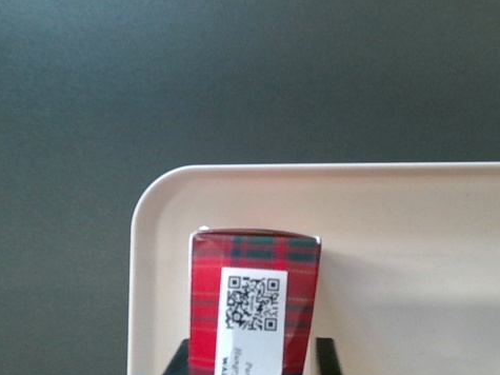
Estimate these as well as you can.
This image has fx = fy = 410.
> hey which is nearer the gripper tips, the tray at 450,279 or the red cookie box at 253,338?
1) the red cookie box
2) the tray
1
